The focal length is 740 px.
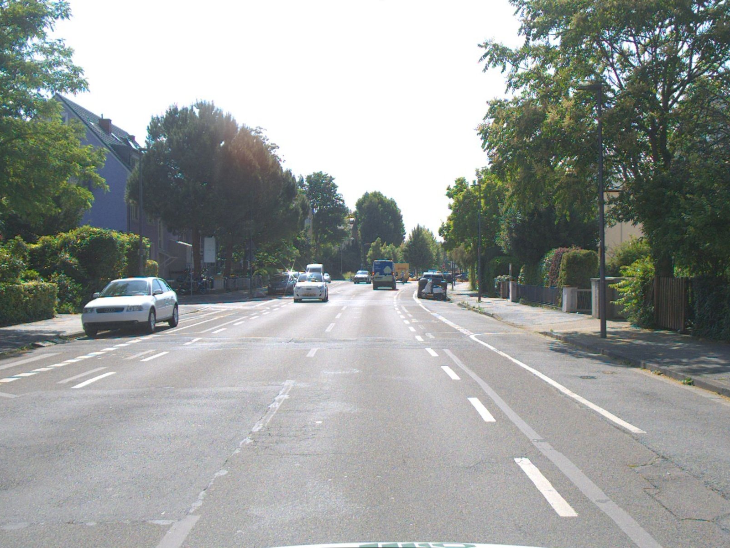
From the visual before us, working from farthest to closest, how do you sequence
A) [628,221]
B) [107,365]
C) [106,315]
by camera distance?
[106,315] > [628,221] > [107,365]

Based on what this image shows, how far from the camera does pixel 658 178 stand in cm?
1803

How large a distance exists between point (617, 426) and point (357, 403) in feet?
9.11

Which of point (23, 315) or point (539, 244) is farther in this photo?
point (539, 244)

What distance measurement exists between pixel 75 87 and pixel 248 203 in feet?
89.1

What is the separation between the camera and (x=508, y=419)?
775 cm

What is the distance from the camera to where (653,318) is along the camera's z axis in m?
19.7

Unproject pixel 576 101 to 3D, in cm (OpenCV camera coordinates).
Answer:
(564, -437, 1947)

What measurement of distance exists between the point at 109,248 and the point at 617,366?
893 inches

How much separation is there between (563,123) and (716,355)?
6.24 m

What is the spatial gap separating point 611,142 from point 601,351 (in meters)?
5.26

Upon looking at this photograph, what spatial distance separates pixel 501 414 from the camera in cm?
789

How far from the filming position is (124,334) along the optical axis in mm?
18447

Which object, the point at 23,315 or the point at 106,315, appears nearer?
the point at 106,315

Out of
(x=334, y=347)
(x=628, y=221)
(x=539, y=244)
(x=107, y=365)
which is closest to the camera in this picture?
(x=107, y=365)

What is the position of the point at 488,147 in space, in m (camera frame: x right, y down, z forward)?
(3.50, -3.42, 20.86)

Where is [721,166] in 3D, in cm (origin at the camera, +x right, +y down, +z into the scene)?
(673, -193, 1378)

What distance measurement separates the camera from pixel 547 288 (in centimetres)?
3204

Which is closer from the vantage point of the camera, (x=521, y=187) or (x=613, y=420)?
(x=613, y=420)

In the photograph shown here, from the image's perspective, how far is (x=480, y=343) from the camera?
16081 mm

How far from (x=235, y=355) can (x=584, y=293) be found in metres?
18.6

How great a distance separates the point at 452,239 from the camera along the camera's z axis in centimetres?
5713

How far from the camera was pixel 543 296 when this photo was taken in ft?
107
